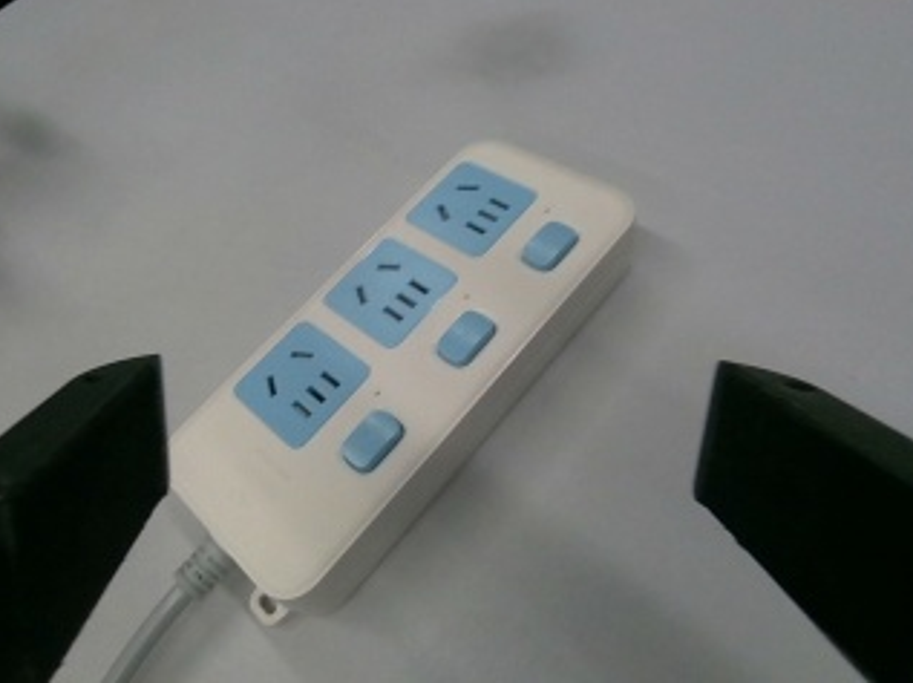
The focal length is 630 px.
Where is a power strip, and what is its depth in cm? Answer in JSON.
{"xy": [407, 350], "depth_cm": 19.3}
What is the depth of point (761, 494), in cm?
8.3
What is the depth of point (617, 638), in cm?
16.4
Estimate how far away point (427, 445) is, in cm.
17.6
